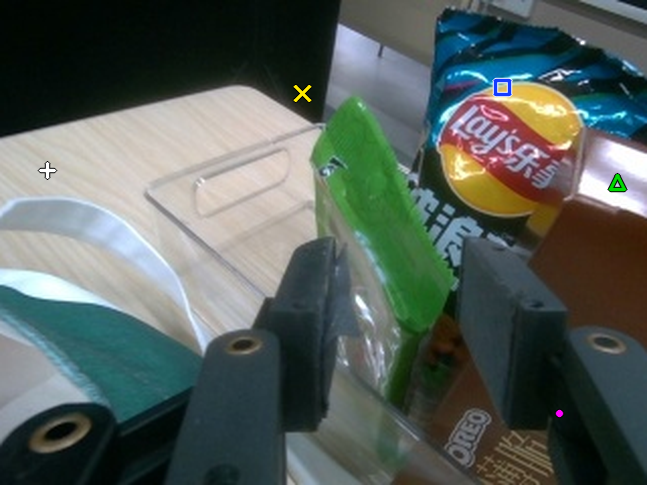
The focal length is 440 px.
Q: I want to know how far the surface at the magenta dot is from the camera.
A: 6.8 cm.
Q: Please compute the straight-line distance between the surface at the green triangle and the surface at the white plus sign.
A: 41.7 cm.
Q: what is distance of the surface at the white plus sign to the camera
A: 38.5 cm.
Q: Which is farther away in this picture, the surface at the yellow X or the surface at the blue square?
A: The surface at the yellow X.
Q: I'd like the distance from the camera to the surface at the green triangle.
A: 9.7 cm.
